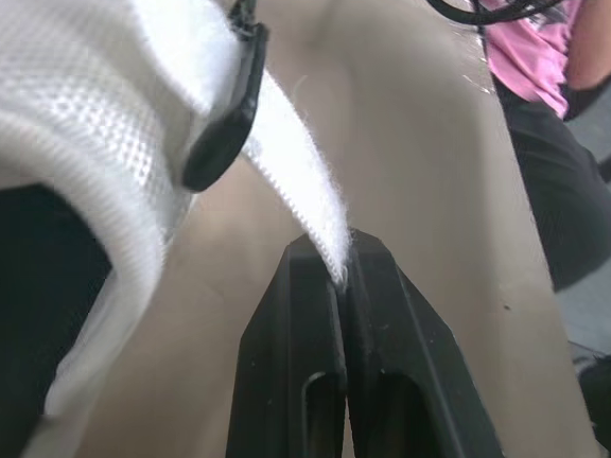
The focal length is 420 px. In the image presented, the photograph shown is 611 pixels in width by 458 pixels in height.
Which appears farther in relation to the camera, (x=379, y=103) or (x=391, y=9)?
(x=391, y=9)

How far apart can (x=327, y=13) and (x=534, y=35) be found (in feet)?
2.34

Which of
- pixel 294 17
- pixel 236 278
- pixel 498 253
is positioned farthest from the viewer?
pixel 294 17

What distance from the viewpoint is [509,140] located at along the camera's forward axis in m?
0.25

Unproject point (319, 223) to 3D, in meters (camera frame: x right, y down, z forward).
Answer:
(0.002, -0.001, 0.072)

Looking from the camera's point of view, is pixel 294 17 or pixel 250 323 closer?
pixel 250 323

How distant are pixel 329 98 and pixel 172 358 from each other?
5.68 inches

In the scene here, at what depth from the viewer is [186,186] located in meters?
0.07

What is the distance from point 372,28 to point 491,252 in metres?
0.17

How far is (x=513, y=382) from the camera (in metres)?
0.14

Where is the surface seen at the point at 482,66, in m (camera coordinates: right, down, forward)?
(0.126, -0.116, 0.299)

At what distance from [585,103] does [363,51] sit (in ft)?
2.82

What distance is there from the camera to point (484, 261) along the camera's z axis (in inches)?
6.80

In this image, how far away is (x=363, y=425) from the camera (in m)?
0.06

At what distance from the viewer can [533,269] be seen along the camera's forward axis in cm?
18.2

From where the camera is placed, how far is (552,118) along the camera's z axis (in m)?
0.78

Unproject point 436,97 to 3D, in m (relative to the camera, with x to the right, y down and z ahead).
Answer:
(0.076, -0.077, 0.244)

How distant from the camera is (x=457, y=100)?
25.2 centimetres

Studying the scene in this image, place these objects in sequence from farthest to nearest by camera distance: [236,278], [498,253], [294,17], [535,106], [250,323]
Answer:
1. [535,106]
2. [294,17]
3. [498,253]
4. [236,278]
5. [250,323]

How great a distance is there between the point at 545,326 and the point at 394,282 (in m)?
0.12

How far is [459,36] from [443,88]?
0.09m

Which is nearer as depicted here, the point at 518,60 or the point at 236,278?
the point at 236,278

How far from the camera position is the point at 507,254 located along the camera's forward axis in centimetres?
18.2
